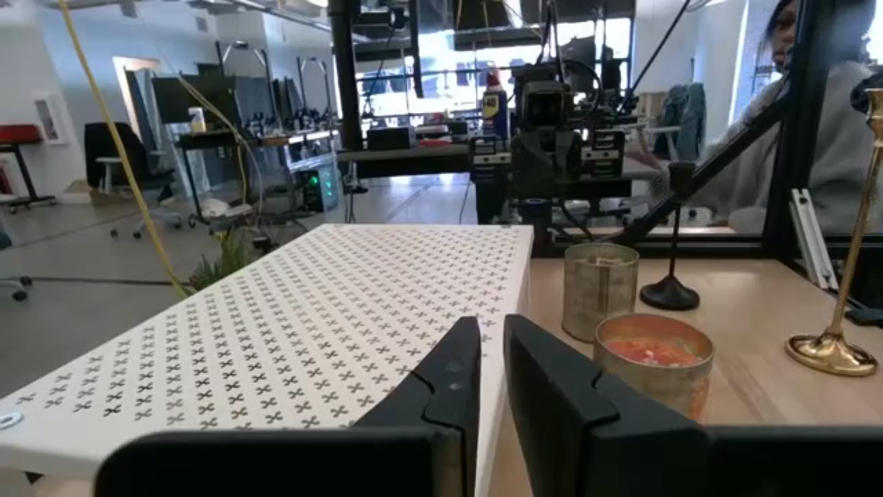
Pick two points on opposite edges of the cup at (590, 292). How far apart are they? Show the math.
Real size ≈ 7.0 cm
Edges: (564, 291), (635, 294)
Apparent size = √((635 - 564)² + (294 - 291)²) = 71 px
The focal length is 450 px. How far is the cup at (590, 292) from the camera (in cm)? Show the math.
Depth = focal length × real size / apparent size = 450 × 7.0 / 71 = 44.4 cm
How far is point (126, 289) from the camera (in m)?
2.87
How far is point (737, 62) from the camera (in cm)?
351.9
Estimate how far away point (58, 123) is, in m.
4.30
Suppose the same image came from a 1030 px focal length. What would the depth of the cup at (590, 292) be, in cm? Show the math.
Depth = focal length × real size / apparent size = 1030 × 7.0 / 71 = 101.5 cm
